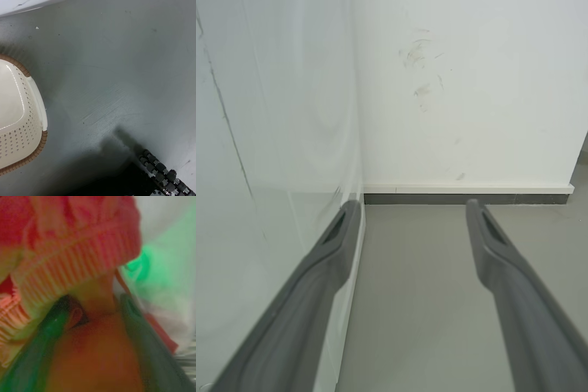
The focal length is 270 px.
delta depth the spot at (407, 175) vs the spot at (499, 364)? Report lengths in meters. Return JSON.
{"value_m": 0.42}
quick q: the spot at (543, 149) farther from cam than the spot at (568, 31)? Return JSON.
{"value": true}
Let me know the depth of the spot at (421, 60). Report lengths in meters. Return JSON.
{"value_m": 0.72}
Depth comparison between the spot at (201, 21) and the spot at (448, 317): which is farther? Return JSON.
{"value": "spot at (448, 317)"}
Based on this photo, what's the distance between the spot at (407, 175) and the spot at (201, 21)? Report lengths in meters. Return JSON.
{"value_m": 0.78}
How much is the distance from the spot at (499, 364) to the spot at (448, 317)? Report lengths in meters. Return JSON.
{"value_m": 0.13}
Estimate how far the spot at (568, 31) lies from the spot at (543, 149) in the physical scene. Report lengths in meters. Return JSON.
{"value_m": 0.33}
